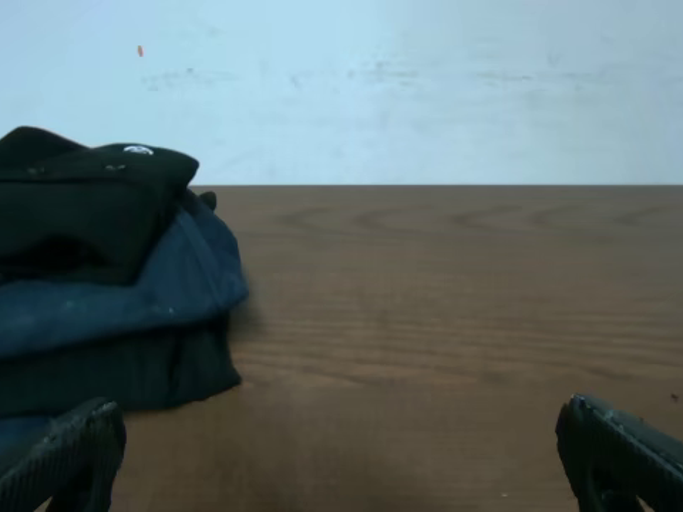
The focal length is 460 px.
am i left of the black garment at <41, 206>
No.
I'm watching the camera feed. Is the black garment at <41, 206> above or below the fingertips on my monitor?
Above.
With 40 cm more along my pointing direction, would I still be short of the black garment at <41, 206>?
No.
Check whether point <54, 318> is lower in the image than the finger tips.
No.
